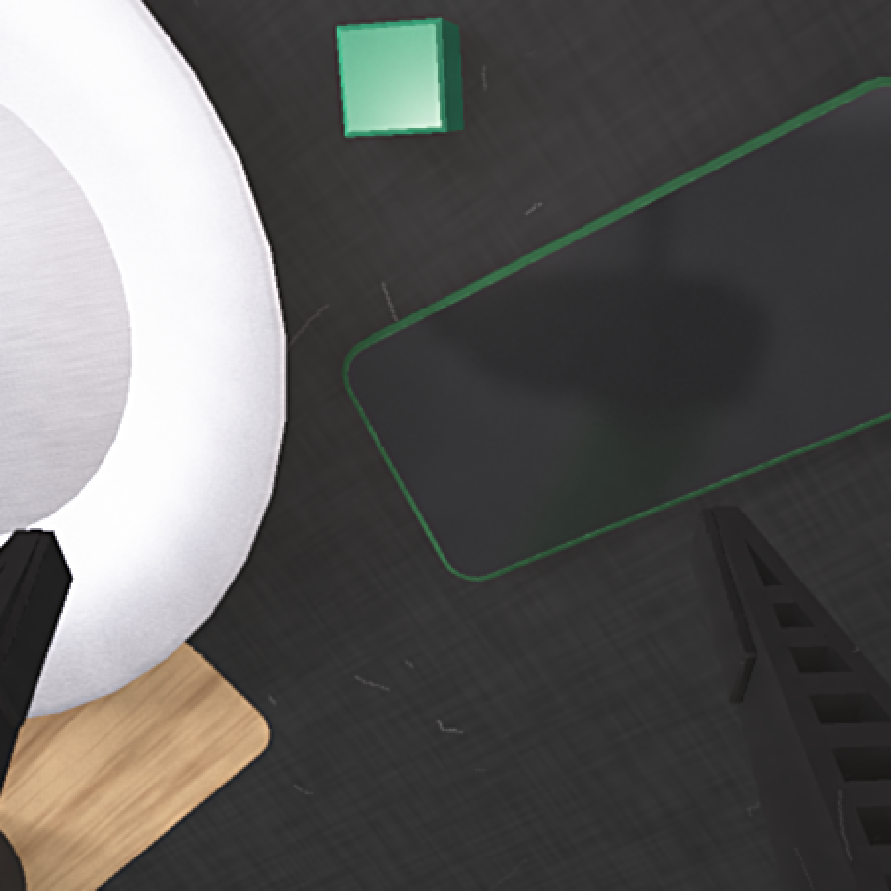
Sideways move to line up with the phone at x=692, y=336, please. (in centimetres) It comes to 7.4 cm to the right.
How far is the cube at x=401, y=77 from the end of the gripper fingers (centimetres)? 12.2 cm, roughly.
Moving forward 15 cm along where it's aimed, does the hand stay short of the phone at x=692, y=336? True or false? False
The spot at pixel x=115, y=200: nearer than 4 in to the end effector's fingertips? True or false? False
